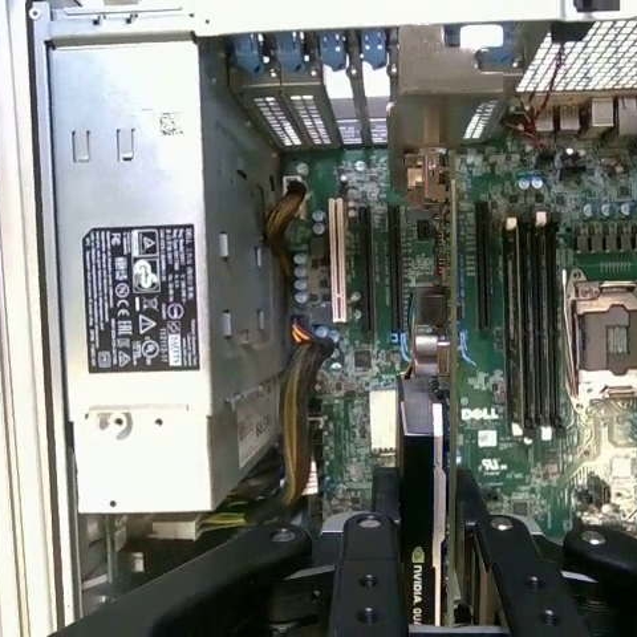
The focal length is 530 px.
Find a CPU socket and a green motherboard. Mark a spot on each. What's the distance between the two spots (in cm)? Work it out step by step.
CPU socket: pixel (617, 319), depth: about 37.0 cm
Green motherboard: pixel (615, 461), depth: about 37.7 cm
Gap in the image plane: about 10.2 cm
Depth gap = 37.7 - 37.0 = 0.7 cm
Total distance = sqrt(gap in the image plane^2 + depth gap^2) = sqrt(10.2^2 + 0.7^2) = 10.2 cm
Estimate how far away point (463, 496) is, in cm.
13.7
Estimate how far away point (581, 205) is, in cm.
37.0
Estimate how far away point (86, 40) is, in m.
0.226
